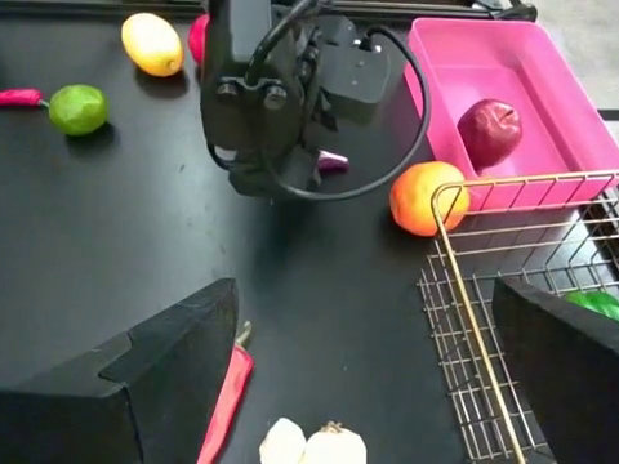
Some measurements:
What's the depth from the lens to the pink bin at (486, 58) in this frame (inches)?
around 22.8 inches
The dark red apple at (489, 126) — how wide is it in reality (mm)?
around 61 millimetres
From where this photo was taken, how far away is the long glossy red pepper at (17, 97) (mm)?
around 425 millimetres
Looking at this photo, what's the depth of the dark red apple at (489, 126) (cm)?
around 42.6 centimetres
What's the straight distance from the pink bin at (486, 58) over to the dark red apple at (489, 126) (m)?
around 0.210 metres
